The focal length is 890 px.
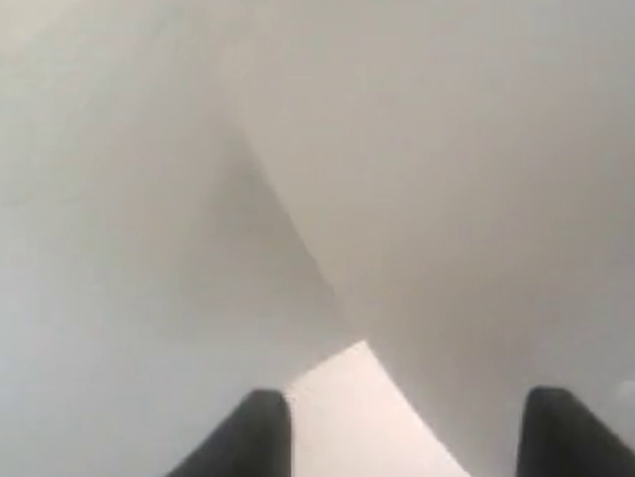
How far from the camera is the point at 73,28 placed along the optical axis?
1.497 ft

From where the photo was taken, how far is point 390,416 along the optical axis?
427 mm

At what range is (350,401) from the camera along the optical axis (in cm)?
41.4

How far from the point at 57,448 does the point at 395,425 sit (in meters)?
0.18

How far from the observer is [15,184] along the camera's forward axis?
14.43 inches

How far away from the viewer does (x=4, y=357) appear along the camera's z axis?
305 millimetres

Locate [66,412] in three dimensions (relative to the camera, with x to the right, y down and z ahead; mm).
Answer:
(-82, 58, 308)

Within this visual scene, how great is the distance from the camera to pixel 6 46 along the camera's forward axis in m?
0.42

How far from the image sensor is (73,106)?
0.42 metres

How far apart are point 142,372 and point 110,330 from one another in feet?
0.06

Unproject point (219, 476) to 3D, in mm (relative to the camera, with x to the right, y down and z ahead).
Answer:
(-10, 24, 91)

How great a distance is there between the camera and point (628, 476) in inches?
3.53

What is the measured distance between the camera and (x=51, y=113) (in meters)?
0.41

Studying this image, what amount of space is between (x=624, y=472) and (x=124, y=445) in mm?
250

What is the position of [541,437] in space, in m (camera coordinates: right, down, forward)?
(0.027, 0.024, 0.105)
